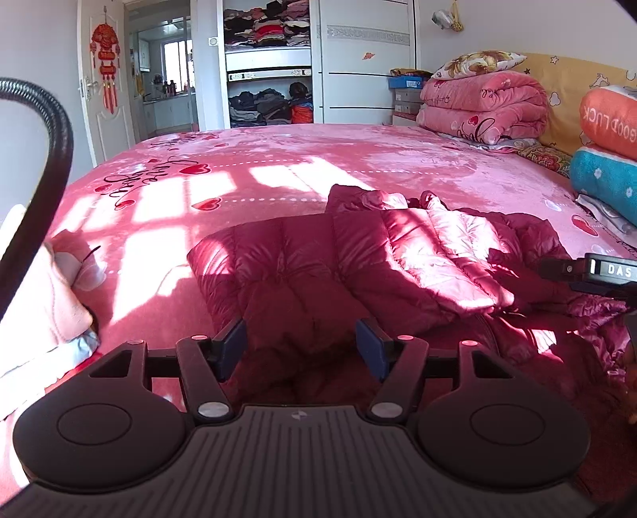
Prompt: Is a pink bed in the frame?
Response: yes

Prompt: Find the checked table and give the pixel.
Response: I don't see any checked table in this image.

